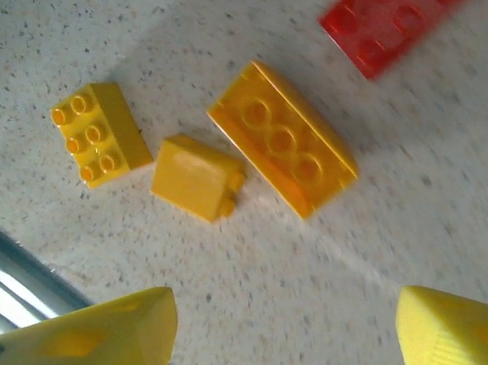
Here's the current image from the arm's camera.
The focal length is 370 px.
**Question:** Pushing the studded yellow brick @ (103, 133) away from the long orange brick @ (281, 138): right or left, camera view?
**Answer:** Left

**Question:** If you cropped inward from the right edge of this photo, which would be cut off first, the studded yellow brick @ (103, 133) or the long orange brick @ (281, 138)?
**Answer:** The long orange brick

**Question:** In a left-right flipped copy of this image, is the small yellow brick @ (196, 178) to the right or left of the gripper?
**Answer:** Right

